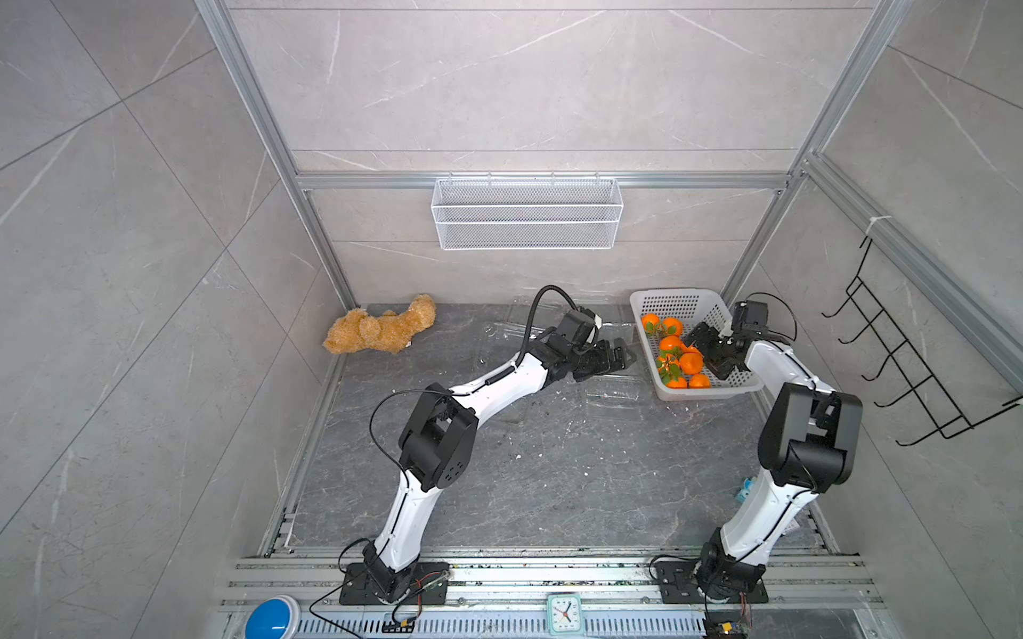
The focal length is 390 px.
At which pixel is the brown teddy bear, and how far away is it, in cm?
(359, 329), 98.8 cm
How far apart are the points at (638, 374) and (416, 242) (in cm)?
71.1
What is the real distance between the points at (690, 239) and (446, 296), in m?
0.744
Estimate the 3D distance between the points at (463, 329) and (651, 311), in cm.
56.8
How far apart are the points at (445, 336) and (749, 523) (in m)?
0.856
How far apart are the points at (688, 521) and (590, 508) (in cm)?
20.6
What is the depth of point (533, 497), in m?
0.858
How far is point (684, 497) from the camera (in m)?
0.862
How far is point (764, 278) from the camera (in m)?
1.075
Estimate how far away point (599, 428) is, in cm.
96.6
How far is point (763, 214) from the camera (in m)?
1.023
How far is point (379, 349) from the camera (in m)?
1.069
